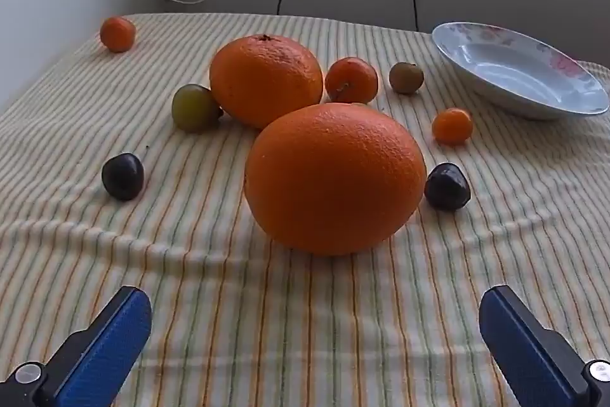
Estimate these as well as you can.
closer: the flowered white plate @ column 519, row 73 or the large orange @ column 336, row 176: large orange
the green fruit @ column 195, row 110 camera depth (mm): 236
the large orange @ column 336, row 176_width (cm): 7
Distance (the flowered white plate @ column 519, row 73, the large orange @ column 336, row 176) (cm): 30
